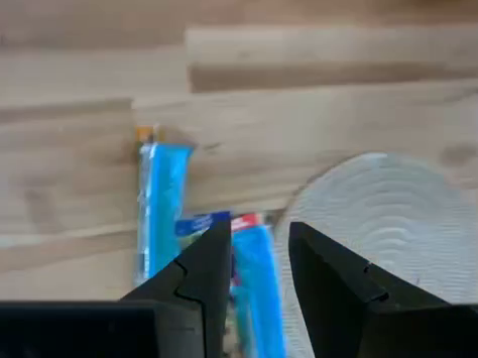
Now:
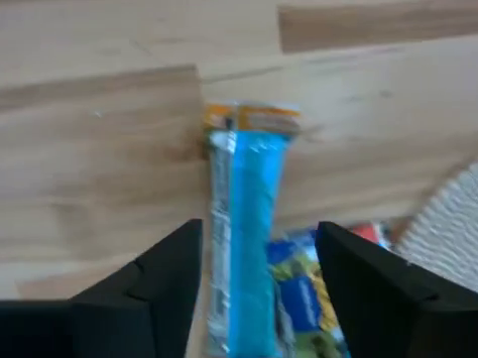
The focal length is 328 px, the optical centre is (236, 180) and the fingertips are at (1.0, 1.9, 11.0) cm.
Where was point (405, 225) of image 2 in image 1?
[281, 214]
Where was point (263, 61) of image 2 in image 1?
[178, 98]
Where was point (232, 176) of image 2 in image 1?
[150, 174]
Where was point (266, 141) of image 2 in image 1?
[174, 152]
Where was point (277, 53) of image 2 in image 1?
[188, 94]
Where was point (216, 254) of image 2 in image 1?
[140, 229]
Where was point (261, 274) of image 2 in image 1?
[171, 242]
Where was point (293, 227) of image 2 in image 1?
[199, 212]
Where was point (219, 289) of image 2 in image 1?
[142, 253]
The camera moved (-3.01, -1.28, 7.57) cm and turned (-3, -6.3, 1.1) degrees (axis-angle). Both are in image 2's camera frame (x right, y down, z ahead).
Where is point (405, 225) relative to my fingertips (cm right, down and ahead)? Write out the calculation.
Match in image 1: (281, 214)
Lens distortion: small
With the camera's turn undone = (281, 214) rotated by (3, 6.3, -1.1) degrees = (319, 196)
Parallax in x = 319 - 405 = -86 px
Pixels from centre = 319 - 236 = 83 px
Depth = (focal length * move right - pixels from centre * move ahead) / parallax = (328 * (-3.01) - 83 * 7.57) / (-86) = (-987.28 - 628.31) / (-86) = -1615.59 / (-86) = 18.8 cm
Right of the camera = (x - centre x) * depth / focal length = (405 - 236) * 18.8 / 328 = 9.7 cm
Down from the camera = (y - centre y) * depth / focal length = (225 - 180) * 18.8 / 328 = 2.6 cm
Offset = (right, down, depth) - fingertips = (9.7, 2.6, 18.8) - (1.0, 1.9, 11.0) = (8.7, 0.7, 7.8) cm
Would closing now pinch that exact spot? no
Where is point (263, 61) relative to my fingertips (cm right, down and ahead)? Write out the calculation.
Match in image 1: (178, 98)
Lens distortion: small
With the camera's turn undone = (178, 98) rotated by (3, 6.3, -1.1) degrees = (212, 82)
Parallax in x = 212 - 263 = -51 px
Pixels from centre = 212 - 236 = -24 px
Depth = (focal length * move right - pixels from centre * move ahead) / parallax = (328 * (-3.01) - (-24) * 7.57) / (-51) = (-987.28 - (-181.68)) / (-51) = -805.6 / (-51) = 15.8 cm
Right of the camera = (x - centre x) * depth / focal length = (263 - 236) * 15.8 / 328 = 1.3 cm
Down from the camera = (y - centre y) * depth / focal length = (61 - 180) * 15.8 / 328 = -5.7 cm
Offset = (right, down, depth) - fingertips = (1.3, -5.7, 15.8) - (1.0, 1.9, 11.0) = (0.3, -7.6, 4.8) cm
Would closing now pinch that exact spot? no
